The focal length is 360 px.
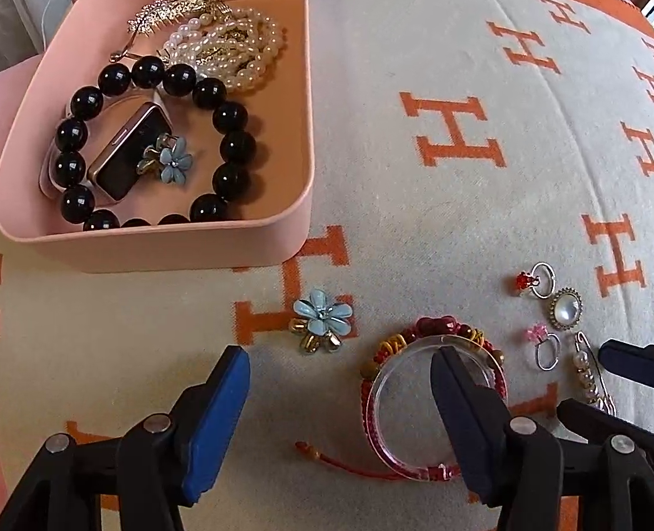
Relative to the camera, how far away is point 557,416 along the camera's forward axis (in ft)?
0.43

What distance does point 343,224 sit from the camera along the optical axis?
146mm

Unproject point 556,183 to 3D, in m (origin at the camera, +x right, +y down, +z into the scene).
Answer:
(0.121, -0.043, 0.159)

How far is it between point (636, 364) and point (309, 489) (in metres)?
0.15

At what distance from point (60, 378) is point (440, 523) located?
0.17m

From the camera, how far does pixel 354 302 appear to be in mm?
138

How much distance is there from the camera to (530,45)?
18.9 cm

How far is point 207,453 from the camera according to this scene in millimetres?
76

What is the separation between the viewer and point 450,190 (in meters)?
0.15

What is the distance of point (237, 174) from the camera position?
13.4cm

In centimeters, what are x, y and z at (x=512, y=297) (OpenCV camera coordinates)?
(8.1, 1.4, 14.3)

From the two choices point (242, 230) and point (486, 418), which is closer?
point (486, 418)

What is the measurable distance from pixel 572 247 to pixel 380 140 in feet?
0.36

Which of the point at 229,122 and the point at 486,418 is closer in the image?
the point at 486,418

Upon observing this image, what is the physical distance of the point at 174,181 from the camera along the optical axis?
144 mm

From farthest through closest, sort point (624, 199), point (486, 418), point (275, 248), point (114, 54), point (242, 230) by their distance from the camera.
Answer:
point (624, 199), point (114, 54), point (275, 248), point (242, 230), point (486, 418)

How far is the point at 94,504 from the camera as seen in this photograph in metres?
0.06

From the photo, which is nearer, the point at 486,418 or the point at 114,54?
the point at 486,418

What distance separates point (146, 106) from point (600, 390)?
0.25 meters

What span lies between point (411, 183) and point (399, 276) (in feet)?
0.14

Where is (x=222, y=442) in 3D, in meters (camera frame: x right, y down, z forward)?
(-0.029, 0.048, 0.087)

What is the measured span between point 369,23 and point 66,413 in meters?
0.26

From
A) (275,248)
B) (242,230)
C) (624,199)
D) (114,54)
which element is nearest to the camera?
(242,230)
